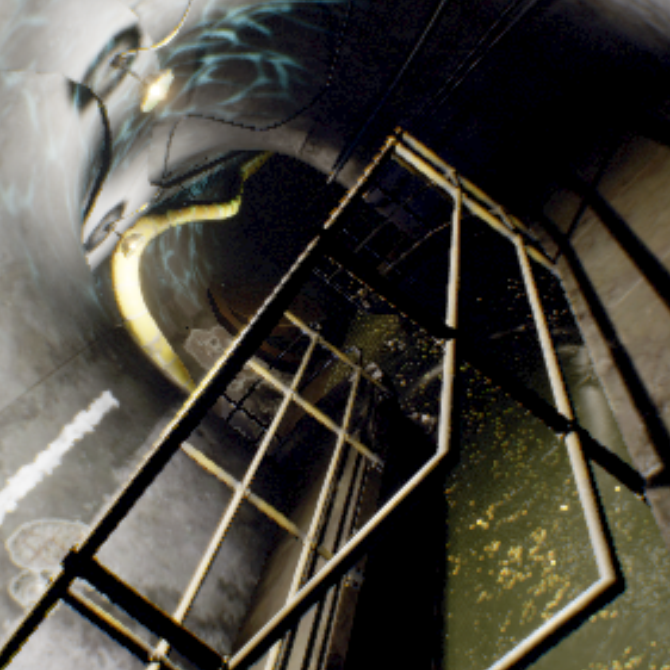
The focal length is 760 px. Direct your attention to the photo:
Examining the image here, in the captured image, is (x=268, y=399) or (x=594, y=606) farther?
(x=268, y=399)

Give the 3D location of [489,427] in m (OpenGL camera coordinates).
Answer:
(1.33, -0.80, -6.88)

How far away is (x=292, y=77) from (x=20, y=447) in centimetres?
623

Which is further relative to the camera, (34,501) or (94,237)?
(94,237)

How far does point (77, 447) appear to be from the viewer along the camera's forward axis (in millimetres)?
5584

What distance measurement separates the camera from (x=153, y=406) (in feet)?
21.9

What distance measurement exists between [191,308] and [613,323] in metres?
12.9

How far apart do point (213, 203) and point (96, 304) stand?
7.88m

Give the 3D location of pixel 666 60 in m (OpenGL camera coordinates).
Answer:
(2.13, 1.80, -5.08)

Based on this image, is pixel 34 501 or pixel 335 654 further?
pixel 34 501

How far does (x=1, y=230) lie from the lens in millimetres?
5862

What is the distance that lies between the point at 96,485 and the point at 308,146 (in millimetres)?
6930

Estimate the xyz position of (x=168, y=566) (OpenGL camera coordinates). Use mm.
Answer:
(-1202, -1619, -5363)

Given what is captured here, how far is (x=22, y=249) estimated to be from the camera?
242 inches

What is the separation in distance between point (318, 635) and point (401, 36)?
6328 millimetres

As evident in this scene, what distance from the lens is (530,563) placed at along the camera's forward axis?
4.78 metres

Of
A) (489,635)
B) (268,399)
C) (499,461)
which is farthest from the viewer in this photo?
(268,399)

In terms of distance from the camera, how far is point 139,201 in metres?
11.5

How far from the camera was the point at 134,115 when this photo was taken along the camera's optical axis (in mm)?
8504

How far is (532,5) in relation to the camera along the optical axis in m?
5.30

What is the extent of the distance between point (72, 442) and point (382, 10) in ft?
17.2

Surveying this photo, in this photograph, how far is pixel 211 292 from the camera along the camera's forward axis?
54.2 ft

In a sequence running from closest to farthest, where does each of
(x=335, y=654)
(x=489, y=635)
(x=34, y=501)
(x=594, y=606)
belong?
(x=594, y=606) < (x=335, y=654) < (x=489, y=635) < (x=34, y=501)
